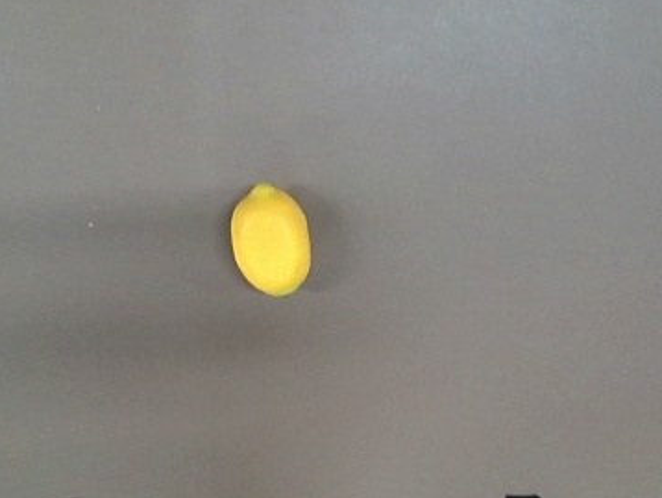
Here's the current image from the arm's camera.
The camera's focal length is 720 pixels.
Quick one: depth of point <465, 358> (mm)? 621 millimetres
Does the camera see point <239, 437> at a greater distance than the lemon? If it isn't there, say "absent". yep
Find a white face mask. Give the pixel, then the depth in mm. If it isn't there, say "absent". absent
